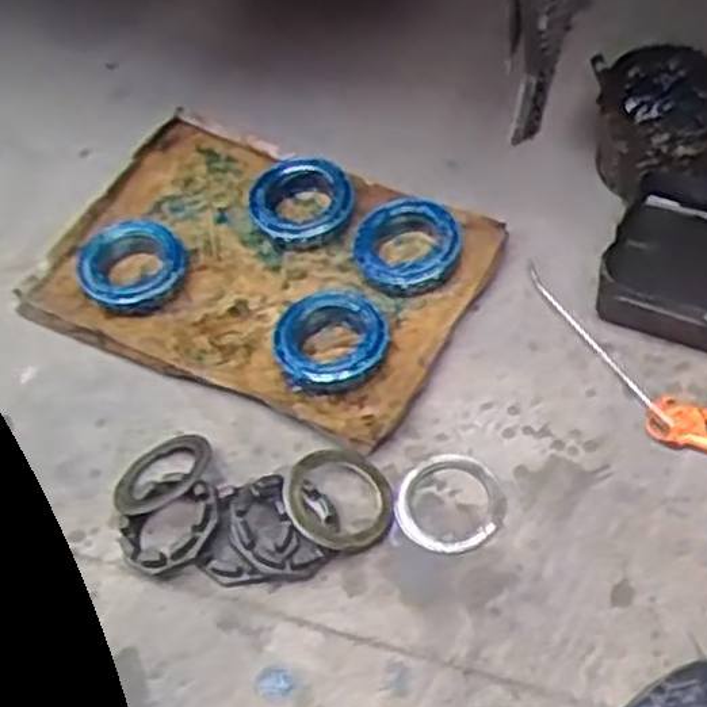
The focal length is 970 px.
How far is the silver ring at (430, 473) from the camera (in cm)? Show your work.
Opposite edges: (394, 504), (506, 504)
Actual size ≈ 12.7 cm
Apparent size = 506 − 394 = 112 px
Depth = focal length × actual size / apparent size = 970 × 12.7 / 112 = 110.0 cm
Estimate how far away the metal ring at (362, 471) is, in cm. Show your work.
Opposite edges: (282, 500), (393, 500)
Actual size ≈ 12.4 cm
Apparent size = 393 − 282 = 111 px
Depth = focal length × actual size / apparent size = 970 × 12.4 / 111 = 108.4 cm
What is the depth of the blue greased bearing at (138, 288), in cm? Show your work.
Opposite edges: (75, 267), (189, 267)
Actual size ≈ 15.0 cm
Apparent size = 189 − 75 = 114 px
Depth = focal length × actual size / apparent size = 970 × 15.0 / 114 = 127.6 cm
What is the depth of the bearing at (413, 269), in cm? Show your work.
Opposite edges: (352, 247), (462, 247)
Actual size ≈ 14.3 cm
Apparent size = 462 − 352 = 110 px
Depth = focal length × actual size / apparent size = 970 × 14.3 / 110 = 126.1 cm
